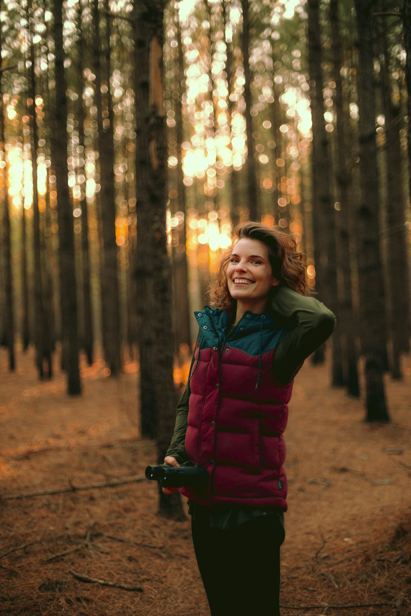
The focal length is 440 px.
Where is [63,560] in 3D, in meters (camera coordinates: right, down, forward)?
(-1.19, 2.12, 3.68)

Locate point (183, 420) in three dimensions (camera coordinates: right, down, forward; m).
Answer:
(-0.11, 0.55, 2.16)

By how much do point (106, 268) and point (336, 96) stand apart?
7.37 meters

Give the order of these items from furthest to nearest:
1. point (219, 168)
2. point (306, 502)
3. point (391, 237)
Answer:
point (219, 168), point (391, 237), point (306, 502)

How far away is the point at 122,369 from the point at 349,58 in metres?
10.9

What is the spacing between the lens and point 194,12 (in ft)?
45.0

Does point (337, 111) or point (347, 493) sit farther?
point (337, 111)

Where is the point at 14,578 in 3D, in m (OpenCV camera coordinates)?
(-1.46, 2.06, 3.35)

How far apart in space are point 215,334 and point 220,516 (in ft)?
2.58

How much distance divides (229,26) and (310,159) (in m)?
6.79

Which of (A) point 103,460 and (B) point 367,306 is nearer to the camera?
(A) point 103,460

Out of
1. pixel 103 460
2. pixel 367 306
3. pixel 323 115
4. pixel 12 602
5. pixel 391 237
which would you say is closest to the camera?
pixel 12 602

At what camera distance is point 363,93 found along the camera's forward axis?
7.52m

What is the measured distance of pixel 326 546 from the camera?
4125 millimetres

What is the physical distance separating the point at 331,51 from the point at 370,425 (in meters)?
9.45

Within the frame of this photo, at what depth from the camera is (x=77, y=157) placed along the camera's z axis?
14.7m

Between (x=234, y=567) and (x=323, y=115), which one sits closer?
(x=234, y=567)

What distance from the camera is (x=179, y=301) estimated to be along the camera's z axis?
21156 mm

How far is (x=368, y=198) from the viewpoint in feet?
25.5

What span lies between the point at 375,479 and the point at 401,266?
334 inches

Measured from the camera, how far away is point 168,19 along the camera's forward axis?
12039 mm

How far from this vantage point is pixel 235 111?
1691 cm

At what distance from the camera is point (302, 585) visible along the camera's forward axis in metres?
3.47
